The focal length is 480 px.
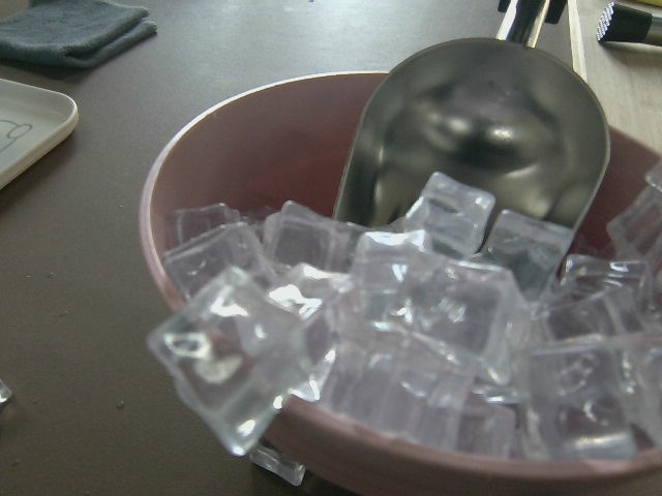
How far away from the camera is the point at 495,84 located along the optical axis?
208 millimetres

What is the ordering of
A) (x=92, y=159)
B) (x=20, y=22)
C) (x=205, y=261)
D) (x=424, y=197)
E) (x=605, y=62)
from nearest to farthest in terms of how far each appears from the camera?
(x=205, y=261), (x=424, y=197), (x=92, y=159), (x=605, y=62), (x=20, y=22)

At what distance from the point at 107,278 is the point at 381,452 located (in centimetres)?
21.3

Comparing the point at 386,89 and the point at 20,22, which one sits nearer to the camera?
the point at 386,89

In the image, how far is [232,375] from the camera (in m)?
0.103

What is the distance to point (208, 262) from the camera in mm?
133

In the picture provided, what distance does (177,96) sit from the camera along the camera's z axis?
1.258 ft

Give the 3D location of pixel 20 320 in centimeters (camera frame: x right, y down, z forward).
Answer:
(-15.6, 3.5, 24.0)

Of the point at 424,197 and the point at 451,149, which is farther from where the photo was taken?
the point at 451,149

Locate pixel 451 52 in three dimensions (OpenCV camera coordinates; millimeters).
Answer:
(52, -86, 207)

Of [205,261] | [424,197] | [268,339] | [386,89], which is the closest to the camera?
[268,339]

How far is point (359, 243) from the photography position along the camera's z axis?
0.473 ft

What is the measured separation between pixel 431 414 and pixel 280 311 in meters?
0.043

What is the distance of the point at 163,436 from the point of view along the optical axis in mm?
205

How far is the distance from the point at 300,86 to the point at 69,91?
0.270 m

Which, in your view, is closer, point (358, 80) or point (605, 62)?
point (358, 80)

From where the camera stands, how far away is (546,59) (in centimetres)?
20.0

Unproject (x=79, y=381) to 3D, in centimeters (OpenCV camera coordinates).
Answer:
(-11.5, 6.0, 22.0)

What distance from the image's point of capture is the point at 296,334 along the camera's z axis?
4.48 inches

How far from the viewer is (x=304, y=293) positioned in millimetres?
128

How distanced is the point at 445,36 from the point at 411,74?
30.3 cm

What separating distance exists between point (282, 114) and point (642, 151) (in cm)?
15.2

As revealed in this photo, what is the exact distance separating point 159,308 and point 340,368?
161mm
